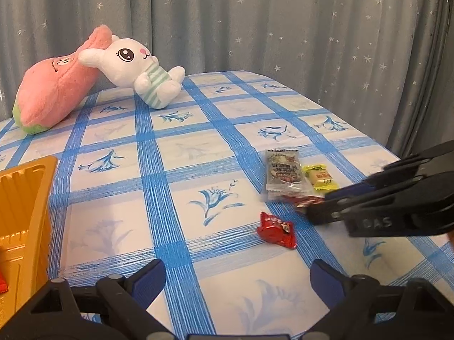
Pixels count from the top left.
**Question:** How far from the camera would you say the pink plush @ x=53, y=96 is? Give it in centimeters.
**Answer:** ~34.8 cm

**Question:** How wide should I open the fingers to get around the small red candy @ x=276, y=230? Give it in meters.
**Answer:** ~0.022 m

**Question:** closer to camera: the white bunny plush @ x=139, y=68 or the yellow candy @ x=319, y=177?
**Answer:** the yellow candy

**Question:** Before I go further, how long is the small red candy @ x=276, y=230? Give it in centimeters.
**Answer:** ~3.5 cm

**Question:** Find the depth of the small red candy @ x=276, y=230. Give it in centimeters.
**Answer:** ~22.6 cm

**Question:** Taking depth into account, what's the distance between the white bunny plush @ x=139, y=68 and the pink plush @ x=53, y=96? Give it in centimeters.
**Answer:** ~16.0 cm

